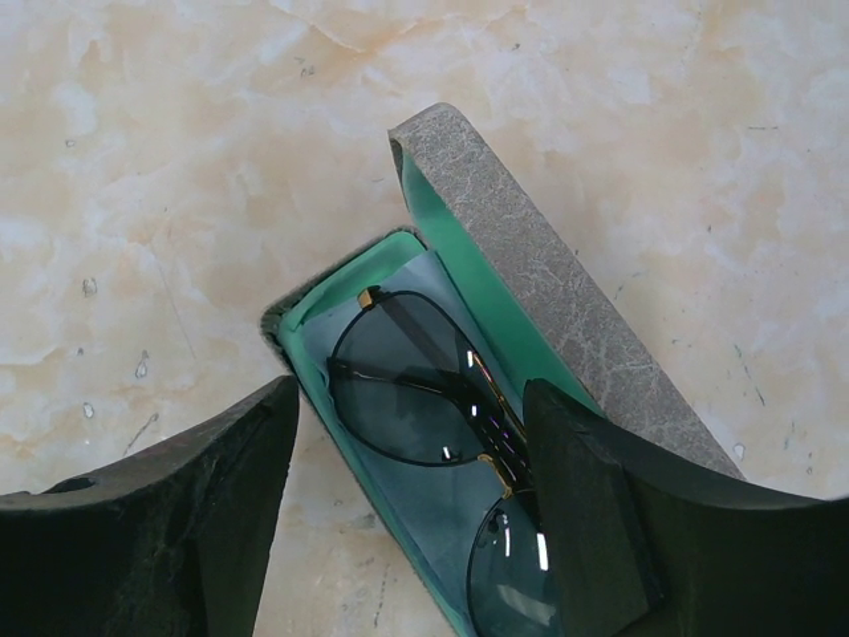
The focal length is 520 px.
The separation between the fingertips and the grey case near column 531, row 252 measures 5.7 cm.
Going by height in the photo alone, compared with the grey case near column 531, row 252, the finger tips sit lower.
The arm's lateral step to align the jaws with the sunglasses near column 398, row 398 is 0.5 cm to the left.
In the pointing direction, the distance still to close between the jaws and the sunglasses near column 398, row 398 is 1.2 cm.
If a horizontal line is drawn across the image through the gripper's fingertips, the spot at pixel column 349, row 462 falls below it.
